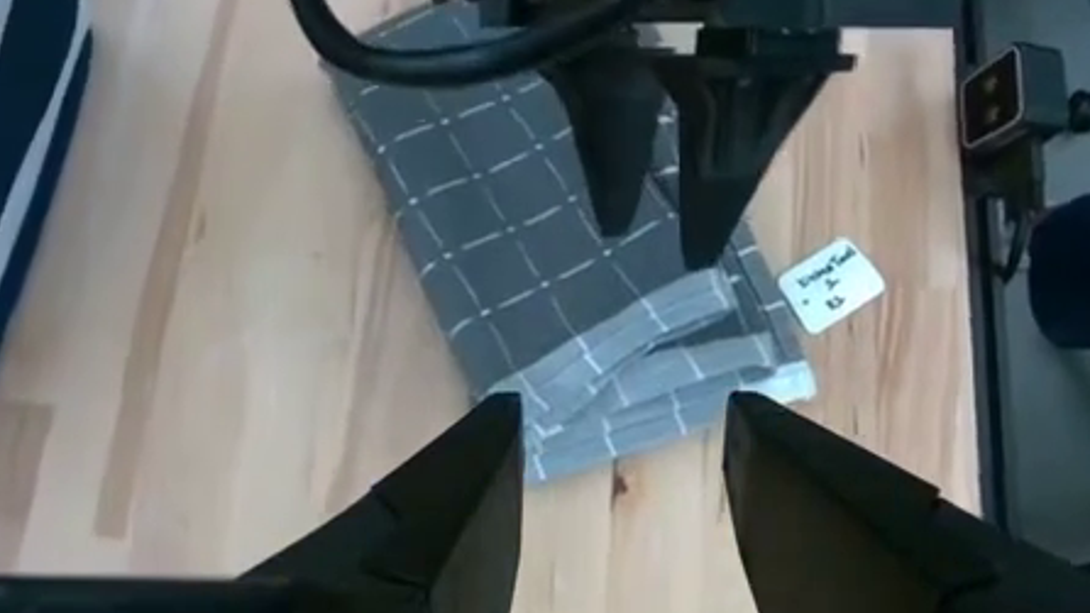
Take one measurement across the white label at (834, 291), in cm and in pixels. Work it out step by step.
Physical span ≈ 3.5 cm
Endpoints: (812, 255), (848, 313)
Span in pixels = √((848 − 812)² + (313 − 255)²) = 68 px
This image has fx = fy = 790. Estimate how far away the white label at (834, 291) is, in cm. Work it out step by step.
Depth = focal length × physical span / span in pixels = 790 × 3.5 / 68 = 40.7 cm
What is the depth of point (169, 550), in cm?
34.6
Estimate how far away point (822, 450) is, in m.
0.085
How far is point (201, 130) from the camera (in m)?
0.401
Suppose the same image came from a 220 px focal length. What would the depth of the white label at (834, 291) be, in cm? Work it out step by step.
Depth = focal length × physical span / span in pixels = 220 × 3.5 / 68 = 11.3 cm
